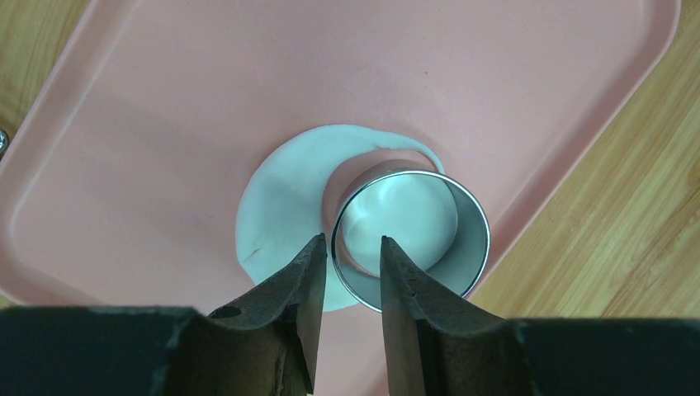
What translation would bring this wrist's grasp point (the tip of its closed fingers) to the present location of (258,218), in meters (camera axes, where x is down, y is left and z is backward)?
(-0.010, 0.043, -0.014)

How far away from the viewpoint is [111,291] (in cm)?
18.0

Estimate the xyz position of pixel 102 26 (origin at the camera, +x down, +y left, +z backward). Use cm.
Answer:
(-7.4, 10.7, -14.9)

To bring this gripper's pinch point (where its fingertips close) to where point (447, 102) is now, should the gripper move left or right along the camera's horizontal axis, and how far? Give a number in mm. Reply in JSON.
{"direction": "right", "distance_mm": 47}

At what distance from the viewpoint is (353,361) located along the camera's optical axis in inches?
8.24

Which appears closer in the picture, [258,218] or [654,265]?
[258,218]

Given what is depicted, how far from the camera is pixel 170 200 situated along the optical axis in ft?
0.57

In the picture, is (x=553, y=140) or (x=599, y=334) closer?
(x=599, y=334)

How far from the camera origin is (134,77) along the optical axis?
0.518 ft

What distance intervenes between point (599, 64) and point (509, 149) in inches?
2.51

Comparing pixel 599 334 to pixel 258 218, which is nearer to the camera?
pixel 599 334

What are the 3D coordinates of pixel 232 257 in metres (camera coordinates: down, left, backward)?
(0.029, 0.064, -0.184)

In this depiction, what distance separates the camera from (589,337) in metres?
0.03

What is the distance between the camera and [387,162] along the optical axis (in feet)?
0.57

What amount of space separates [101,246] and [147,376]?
0.587 ft

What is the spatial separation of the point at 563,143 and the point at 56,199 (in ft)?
0.84

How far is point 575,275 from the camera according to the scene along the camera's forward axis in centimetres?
21.7

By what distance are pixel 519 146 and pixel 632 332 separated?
0.568ft

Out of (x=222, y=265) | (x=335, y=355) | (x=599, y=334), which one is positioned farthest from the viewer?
(x=335, y=355)

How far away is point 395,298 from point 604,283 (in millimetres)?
197

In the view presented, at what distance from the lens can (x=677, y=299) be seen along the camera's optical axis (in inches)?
9.13

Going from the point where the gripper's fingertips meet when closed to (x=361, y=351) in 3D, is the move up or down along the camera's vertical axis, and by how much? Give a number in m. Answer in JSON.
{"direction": "down", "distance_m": 0.070}

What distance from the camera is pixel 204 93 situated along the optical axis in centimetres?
16.3

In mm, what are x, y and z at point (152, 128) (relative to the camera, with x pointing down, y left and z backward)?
(-34, 94, -164)

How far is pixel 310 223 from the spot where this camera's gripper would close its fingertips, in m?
0.03

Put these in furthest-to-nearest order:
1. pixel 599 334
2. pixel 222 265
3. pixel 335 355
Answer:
1. pixel 335 355
2. pixel 222 265
3. pixel 599 334

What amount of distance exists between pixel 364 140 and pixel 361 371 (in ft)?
0.45
